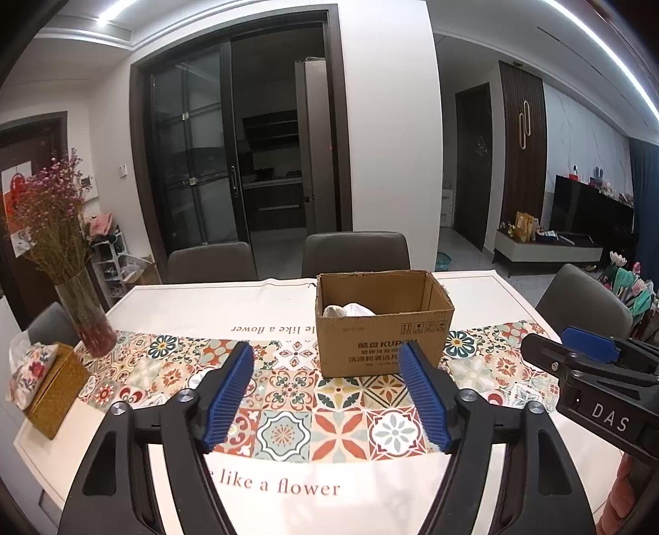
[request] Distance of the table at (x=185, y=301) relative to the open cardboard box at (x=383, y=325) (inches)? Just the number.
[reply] 25.8
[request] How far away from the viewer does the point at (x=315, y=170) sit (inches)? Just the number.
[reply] 63.8
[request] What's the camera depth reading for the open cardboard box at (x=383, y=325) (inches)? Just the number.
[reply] 15.4
